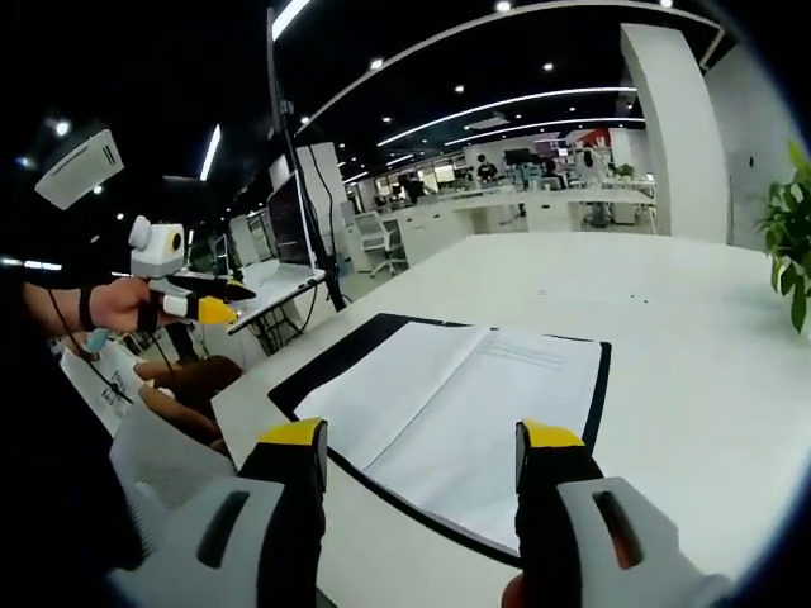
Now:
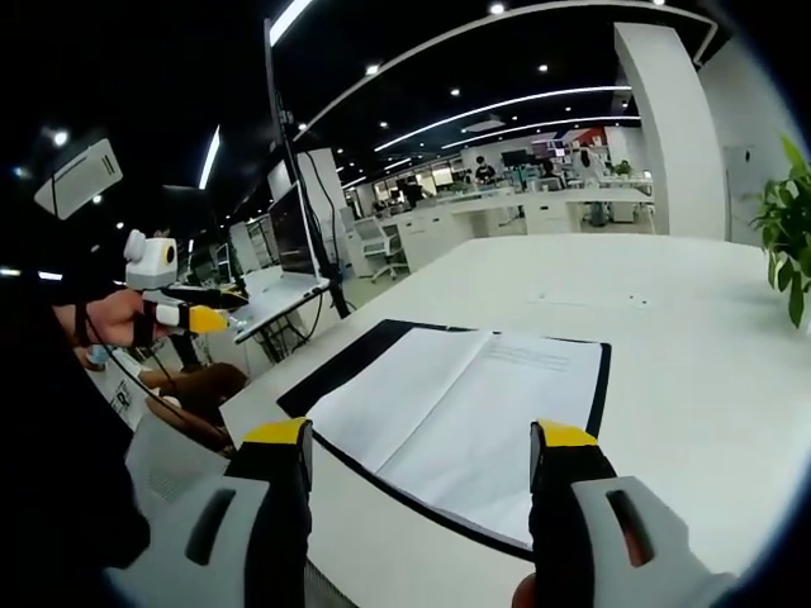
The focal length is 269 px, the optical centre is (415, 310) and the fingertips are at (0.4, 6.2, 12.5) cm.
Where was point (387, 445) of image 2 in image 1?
[377, 441]
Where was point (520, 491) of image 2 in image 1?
[510, 492]
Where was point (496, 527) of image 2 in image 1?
[483, 532]
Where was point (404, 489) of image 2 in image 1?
[392, 489]
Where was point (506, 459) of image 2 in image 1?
[499, 459]
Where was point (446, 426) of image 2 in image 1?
[439, 423]
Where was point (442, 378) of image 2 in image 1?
[437, 373]
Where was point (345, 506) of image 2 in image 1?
[335, 505]
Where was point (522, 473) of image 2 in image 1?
[516, 474]
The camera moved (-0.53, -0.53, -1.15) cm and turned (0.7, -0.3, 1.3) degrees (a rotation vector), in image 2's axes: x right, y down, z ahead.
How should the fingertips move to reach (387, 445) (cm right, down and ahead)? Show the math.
Match in image 1: (377, 441)
Lens distortion: small
Corrected for the turn = (377, 441) rotated by (-0.7, 0.3, -1.3) degrees = (381, 446)
Disparity in x = 381 - 387 = -6 px, too small to triangulate
Depth ~ 28.8 cm
Right of the camera ~ -3.4 cm
Down from the camera ~ 15.9 cm
From the fingertips = (right, down, depth) - fingertips = (-3.4, 15.9, 28.8) - (0.4, 6.2, 12.5) = (-3.8, 9.7, 16.3) cm
If I closed now, would that point be between the fingertips? no
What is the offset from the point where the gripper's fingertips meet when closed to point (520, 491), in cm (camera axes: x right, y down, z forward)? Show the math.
Match in image 1: (510, 492)
Lens distortion: too large to triangulate
Depth ~ 18.6 cm
Right of the camera ~ 9.3 cm
Down from the camera ~ 16.1 cm
From the fingertips = (right, down, depth) - fingertips = (9.3, 16.1, 18.6) - (0.4, 6.2, 12.5) = (8.9, 9.9, 6.1) cm
If I closed now, would that point be between the fingertips? no
